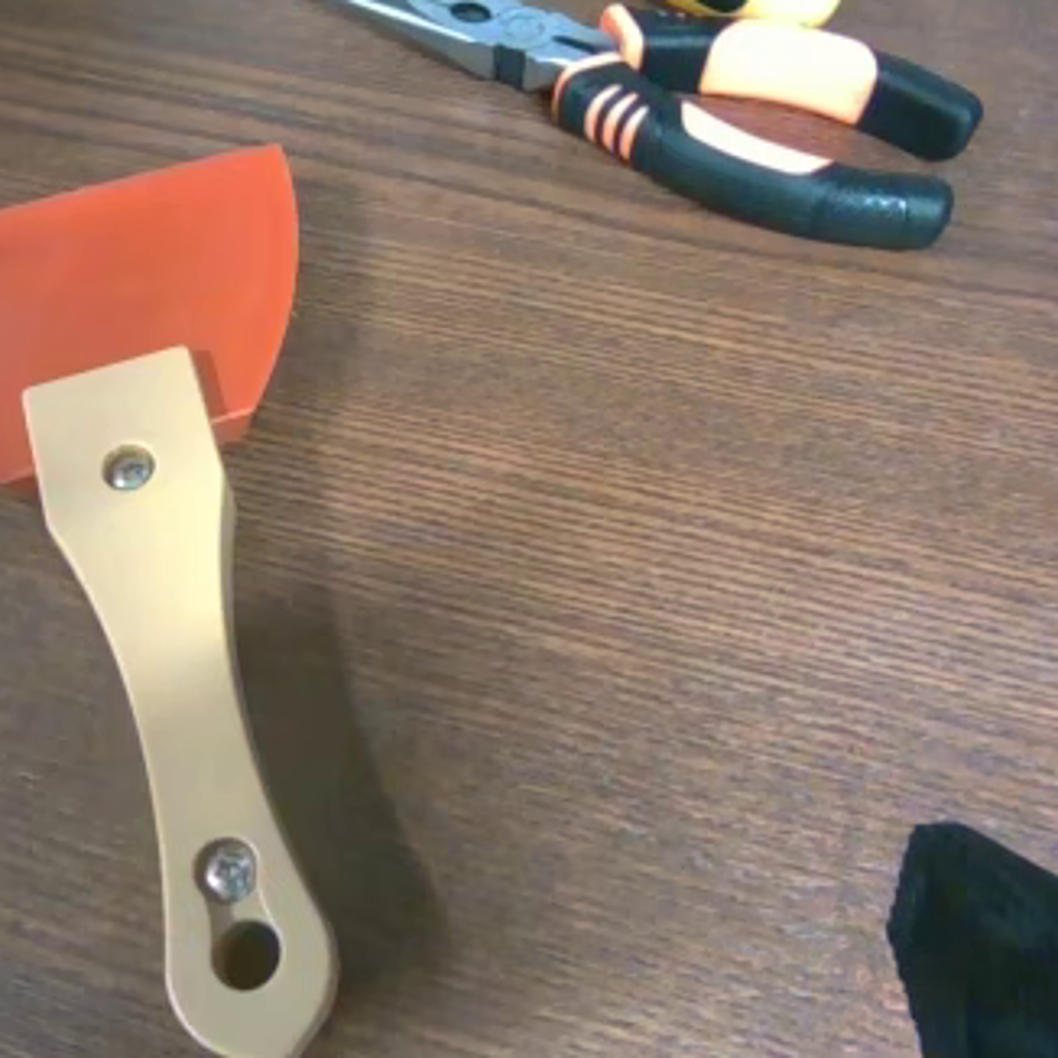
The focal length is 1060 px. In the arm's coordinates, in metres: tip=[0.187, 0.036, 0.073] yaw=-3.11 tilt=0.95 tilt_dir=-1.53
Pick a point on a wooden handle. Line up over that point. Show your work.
Wooden handle: pixel (137, 465)
Going straight down, the gripper lands at: (396, 969)
Gap right in the picture ≈ -0.049 m
Gap up in the picture ≈ 0.087 m
Picture right, in the arm's axes = (cos(yaw), sin(yaw)) = (cos(-3.11), sin(-3.11)) = (-1.000, -0.032)
Picture up, in the arm's axes = (-sin(yaw), cos(yaw)) = (0.032, -1.000)
Move = gap right × picture right + gap up × picture up = -0.049 × (-1.000, -0.032) + 0.087 × (0.032, -1.000) = (0.052, -0.085) m
New position = tip + move = (0.187, 0.036) + (0.052, -0.085) = (0.239, -0.049) m
Distance to move = √(0.052² + (-0.085)²) = 0.100 m
Lined up before moving (within 0.02 m)? 0.100 ≥ 0.02, so no
